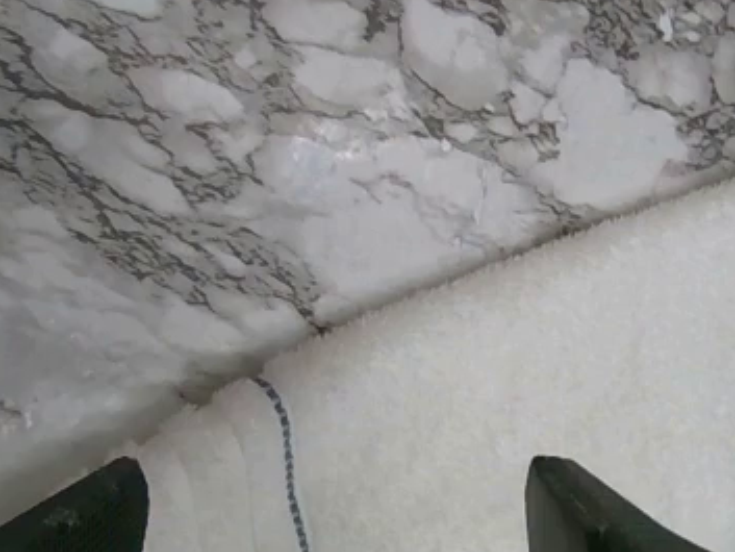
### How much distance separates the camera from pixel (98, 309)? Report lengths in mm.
207 mm.

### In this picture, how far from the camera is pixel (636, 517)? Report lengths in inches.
4.3 in.

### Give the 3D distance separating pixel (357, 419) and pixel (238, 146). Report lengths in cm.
7.6 cm.

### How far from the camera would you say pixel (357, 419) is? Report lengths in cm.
23.8 cm.

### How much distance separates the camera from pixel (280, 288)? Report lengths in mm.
232 mm.

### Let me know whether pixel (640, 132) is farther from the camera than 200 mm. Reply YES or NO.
YES.

